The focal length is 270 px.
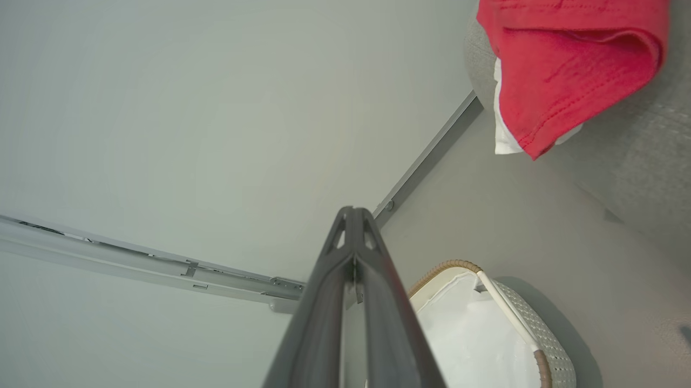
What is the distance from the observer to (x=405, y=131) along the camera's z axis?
67.0cm

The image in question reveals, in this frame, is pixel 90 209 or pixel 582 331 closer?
pixel 582 331

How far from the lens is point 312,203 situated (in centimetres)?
75.9

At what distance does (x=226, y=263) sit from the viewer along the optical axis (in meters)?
0.840

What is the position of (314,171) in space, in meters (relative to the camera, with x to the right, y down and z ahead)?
(-0.080, -0.058, 0.697)

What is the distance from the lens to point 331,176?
0.713 metres

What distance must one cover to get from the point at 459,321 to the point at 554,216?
0.248 metres

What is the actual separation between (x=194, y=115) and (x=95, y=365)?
21.14 inches

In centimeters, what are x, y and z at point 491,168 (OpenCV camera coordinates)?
(33.3, -5.7, 60.1)

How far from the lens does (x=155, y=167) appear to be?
0.599 meters

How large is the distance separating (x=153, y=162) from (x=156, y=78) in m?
0.193

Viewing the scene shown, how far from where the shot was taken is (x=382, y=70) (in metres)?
0.574

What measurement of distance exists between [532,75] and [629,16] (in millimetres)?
51

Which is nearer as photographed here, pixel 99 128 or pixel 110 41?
pixel 110 41

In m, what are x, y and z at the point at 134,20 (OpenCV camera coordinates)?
(-0.363, -0.300, 0.435)

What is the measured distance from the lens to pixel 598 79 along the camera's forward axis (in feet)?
0.443

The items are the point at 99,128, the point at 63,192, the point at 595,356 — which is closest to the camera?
the point at 595,356

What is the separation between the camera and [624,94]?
12.7 centimetres

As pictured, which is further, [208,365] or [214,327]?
[214,327]

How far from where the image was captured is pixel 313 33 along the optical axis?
1.685ft

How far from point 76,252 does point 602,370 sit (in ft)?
3.419

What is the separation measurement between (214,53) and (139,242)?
55.8 cm

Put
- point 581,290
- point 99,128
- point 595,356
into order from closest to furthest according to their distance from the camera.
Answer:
point 595,356
point 581,290
point 99,128
